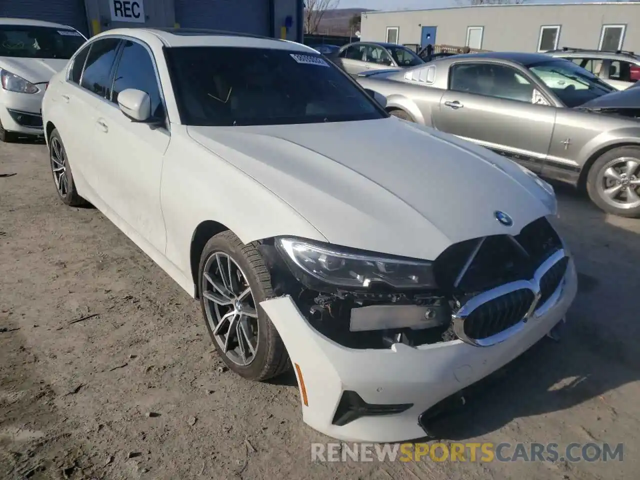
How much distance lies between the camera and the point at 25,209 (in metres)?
4.93

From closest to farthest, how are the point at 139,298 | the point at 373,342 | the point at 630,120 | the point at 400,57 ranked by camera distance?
the point at 373,342, the point at 139,298, the point at 630,120, the point at 400,57

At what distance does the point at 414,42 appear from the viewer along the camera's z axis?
103ft

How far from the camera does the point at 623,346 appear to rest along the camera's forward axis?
3.08 m

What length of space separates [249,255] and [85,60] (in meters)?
3.15

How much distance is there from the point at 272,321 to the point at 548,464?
134cm

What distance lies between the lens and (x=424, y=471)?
2.17 metres

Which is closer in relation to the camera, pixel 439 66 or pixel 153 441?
pixel 153 441

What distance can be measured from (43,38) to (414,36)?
1046 inches

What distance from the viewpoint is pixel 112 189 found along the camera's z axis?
3648 millimetres

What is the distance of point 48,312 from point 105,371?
0.80 m

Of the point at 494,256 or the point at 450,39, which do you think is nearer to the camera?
the point at 494,256

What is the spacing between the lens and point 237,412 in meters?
2.47

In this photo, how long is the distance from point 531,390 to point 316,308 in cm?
133

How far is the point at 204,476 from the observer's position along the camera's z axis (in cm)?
211

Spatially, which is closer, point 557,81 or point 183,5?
point 557,81

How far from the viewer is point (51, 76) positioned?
24.4ft

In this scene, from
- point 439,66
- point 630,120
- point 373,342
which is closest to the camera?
point 373,342

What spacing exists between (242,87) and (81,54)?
2.19 metres

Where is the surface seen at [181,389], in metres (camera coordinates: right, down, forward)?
(-0.70, 0.75, 2.61)

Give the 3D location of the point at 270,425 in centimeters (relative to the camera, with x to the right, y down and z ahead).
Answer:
(-23, 86, 240)

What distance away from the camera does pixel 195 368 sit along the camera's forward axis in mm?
2766

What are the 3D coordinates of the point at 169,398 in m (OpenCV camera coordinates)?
(-0.74, 0.78, 2.54)
